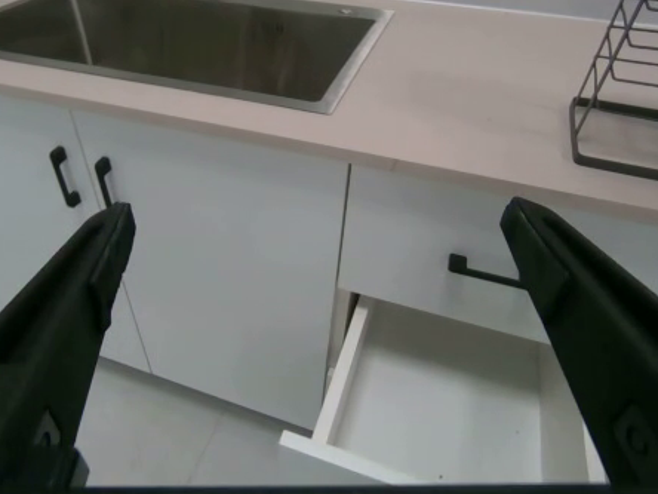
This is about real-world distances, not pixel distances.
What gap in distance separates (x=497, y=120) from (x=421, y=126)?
0.318 feet

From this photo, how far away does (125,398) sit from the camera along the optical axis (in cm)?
102.3

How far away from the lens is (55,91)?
1.900ft

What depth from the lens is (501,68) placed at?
2.348 feet

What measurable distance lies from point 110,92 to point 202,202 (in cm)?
17.7

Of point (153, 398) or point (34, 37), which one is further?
point (153, 398)

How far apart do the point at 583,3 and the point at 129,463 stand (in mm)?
1214

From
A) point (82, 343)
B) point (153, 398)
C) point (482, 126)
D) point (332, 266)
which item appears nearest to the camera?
point (82, 343)

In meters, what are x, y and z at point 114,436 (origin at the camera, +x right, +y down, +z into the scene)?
(-0.446, 0.394, 0.969)

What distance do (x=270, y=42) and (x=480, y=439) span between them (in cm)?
75.9

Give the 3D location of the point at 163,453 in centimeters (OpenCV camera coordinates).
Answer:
(-33.8, 41.9, 96.0)

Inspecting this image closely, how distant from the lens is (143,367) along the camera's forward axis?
97.2cm

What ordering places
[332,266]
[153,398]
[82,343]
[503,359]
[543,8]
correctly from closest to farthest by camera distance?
1. [82,343]
2. [332,266]
3. [503,359]
4. [543,8]
5. [153,398]

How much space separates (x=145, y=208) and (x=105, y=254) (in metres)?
0.614

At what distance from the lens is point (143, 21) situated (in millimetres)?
933

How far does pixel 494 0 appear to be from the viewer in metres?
0.924

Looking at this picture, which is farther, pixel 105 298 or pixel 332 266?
pixel 332 266

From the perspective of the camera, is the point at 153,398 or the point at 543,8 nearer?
the point at 543,8

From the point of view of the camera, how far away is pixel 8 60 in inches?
25.30

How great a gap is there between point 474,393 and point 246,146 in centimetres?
52.0

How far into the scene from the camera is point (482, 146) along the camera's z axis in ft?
1.784

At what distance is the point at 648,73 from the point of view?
752 mm

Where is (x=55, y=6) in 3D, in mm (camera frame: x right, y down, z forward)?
(-530, -465, 892)
